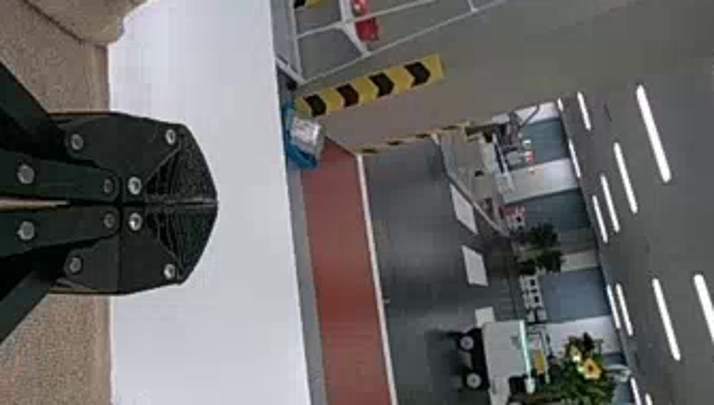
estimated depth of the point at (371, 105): 2.5 m.
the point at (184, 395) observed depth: 0.3 m.
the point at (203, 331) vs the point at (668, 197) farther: The point at (668, 197).
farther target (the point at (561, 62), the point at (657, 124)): The point at (657, 124).
